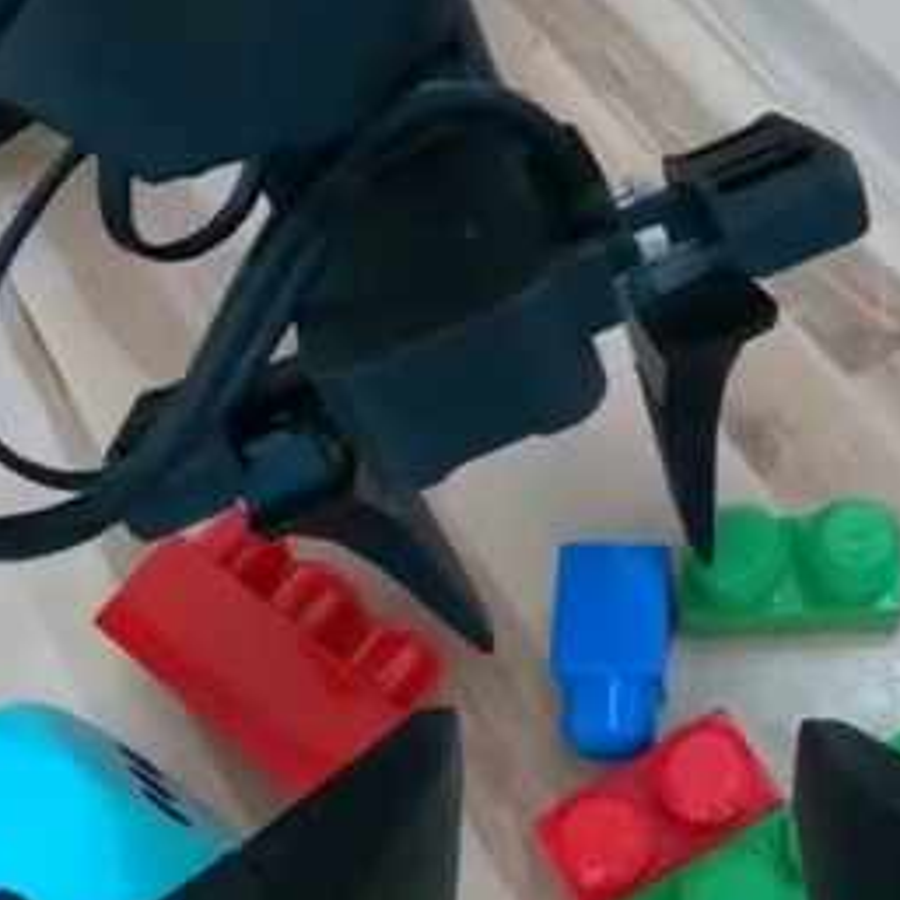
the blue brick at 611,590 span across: 0.03 m
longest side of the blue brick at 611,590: 0.06 m
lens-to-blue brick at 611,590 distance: 0.32 m
